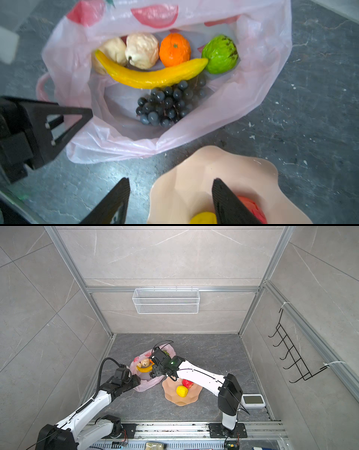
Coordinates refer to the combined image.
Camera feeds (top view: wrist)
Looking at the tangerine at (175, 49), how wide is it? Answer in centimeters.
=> 6.2 cm
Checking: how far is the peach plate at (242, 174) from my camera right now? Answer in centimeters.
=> 22.6 cm
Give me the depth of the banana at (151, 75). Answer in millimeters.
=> 252 mm
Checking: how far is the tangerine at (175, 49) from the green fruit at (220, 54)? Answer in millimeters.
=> 84 mm
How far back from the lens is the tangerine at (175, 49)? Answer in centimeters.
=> 24.2 cm
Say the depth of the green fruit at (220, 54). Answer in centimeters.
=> 22.3 cm
